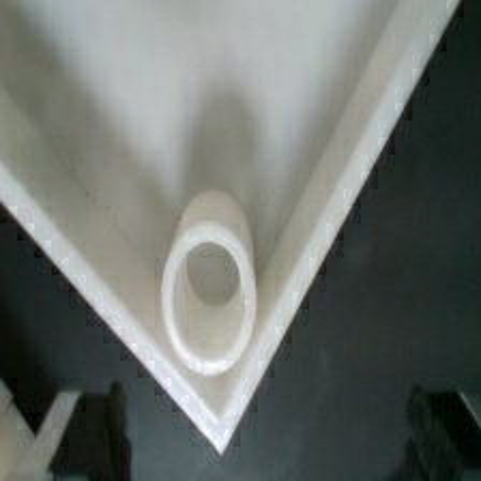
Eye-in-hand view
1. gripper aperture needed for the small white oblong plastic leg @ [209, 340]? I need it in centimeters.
3.0
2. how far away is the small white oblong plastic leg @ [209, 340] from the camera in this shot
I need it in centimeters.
12.4
